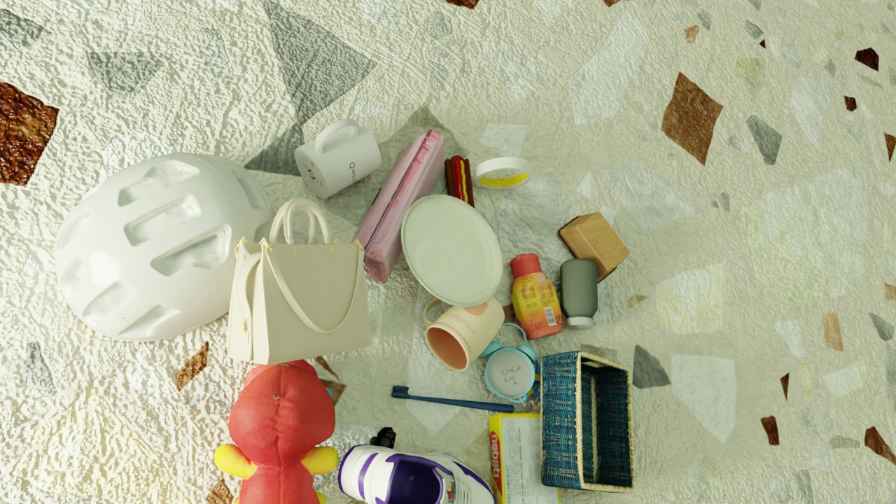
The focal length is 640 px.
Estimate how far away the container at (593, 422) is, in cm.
94.1
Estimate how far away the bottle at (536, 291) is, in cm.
101.5
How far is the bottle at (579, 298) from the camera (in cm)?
103.6
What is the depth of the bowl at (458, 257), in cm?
94.7
